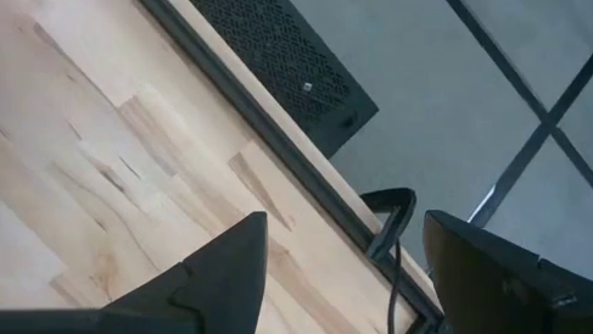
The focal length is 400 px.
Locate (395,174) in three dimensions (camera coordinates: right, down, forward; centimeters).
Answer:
(38.3, 3.0, 152.2)

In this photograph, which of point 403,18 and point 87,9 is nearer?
point 87,9

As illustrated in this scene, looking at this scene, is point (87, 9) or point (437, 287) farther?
point (87, 9)

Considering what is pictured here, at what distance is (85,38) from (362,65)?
1261mm

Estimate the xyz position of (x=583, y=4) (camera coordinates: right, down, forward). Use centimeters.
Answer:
(160.0, -90.4, 210.7)

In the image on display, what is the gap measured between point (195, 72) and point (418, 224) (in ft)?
4.16

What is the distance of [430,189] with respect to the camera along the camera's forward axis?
1.57 meters

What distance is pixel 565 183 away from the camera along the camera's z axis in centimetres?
183.2

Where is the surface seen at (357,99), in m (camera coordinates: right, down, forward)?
(0.129, -0.142, 0.825)

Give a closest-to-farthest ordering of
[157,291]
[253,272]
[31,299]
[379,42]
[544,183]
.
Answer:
[157,291], [253,272], [31,299], [379,42], [544,183]

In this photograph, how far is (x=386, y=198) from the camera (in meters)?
0.50

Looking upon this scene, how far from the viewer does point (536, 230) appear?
172.4 centimetres

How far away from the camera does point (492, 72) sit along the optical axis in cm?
178.6

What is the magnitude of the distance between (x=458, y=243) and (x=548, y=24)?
2.40m

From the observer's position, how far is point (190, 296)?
6.3 centimetres

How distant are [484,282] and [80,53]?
1.454 feet

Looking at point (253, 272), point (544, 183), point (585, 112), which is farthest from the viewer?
point (585, 112)

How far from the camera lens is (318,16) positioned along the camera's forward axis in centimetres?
151.3

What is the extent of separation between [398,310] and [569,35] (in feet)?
7.24

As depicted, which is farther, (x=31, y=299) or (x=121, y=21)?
(x=121, y=21)

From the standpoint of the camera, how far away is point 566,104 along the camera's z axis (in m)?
1.93

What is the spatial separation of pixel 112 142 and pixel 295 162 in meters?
0.20

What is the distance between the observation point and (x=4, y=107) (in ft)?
1.24
